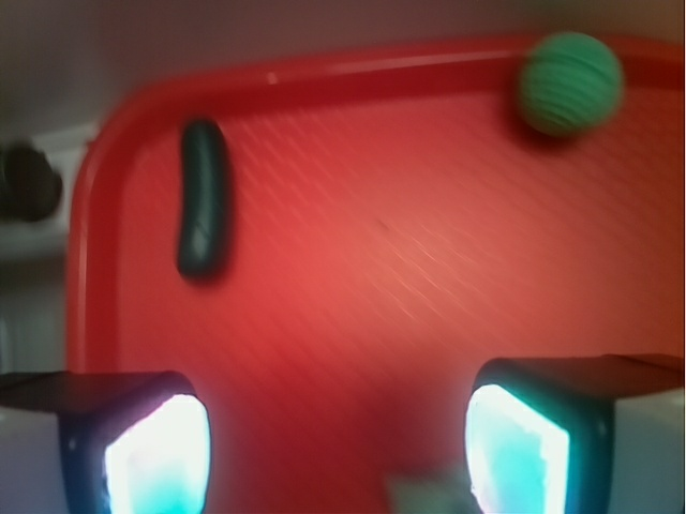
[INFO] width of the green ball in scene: 4.2 centimeters.
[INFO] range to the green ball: 12.9 centimeters.
